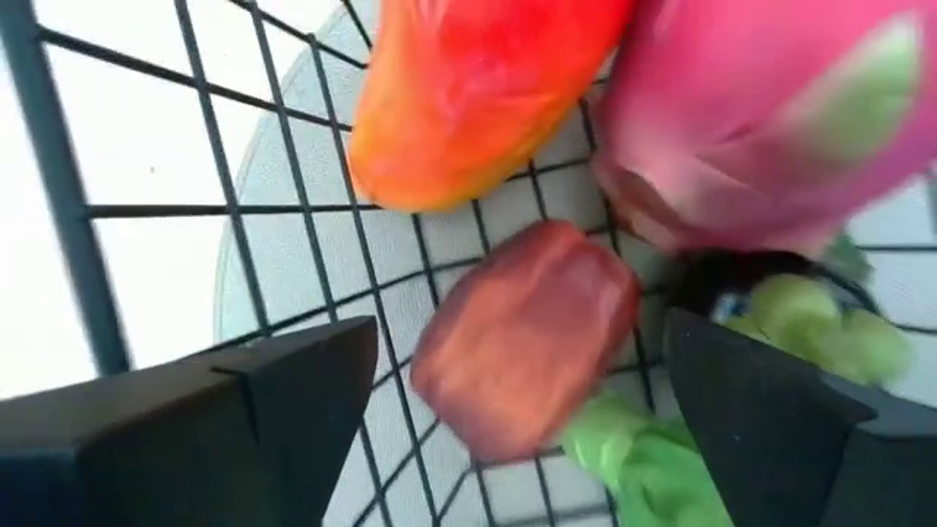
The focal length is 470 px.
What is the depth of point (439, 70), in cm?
10.7
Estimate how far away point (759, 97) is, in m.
0.09
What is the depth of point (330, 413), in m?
0.08
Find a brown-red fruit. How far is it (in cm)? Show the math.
Position in the image: (527, 352)
Opposite edges: (456, 283), (590, 391)
Span in pixels = √((590 − 456)² + (391 − 283)²) = 172 px
Actual span ≈ 4.4 cm
Depth = focal length × actual span ÷ span in pixels = 470 × 4.4 ÷ 172 = 12.0 cm
